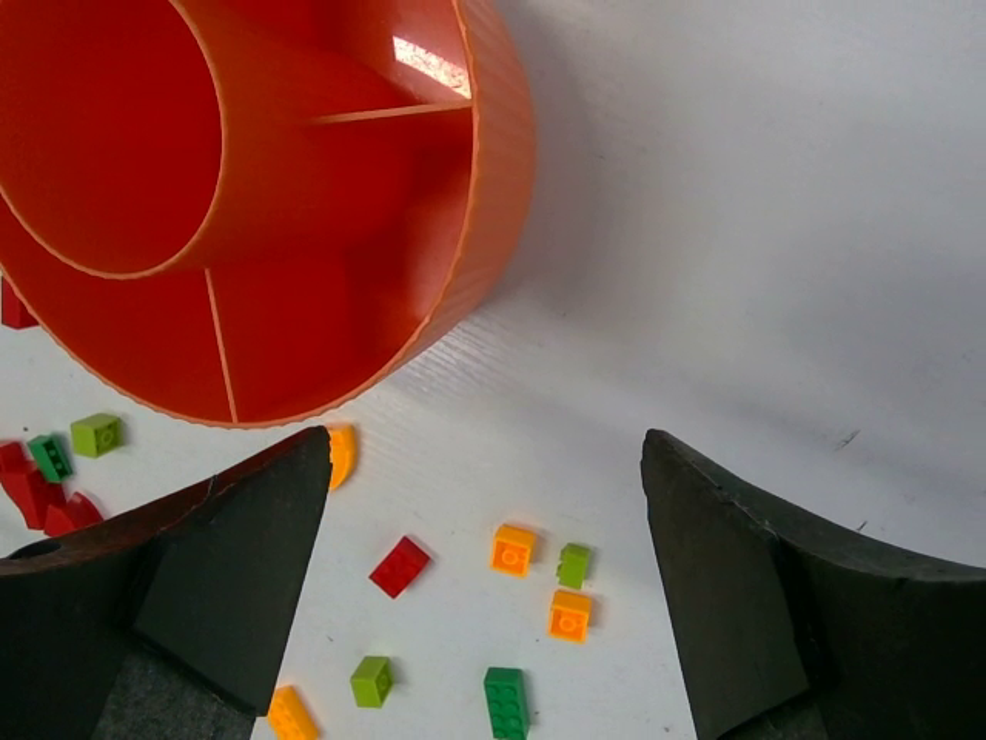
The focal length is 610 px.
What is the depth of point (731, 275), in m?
0.211
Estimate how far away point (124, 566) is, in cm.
7.0
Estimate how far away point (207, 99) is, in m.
0.176
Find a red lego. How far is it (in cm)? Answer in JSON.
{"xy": [402, 566], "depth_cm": 26.8}
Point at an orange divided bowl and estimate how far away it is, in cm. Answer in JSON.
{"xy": [265, 193], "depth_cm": 13.0}
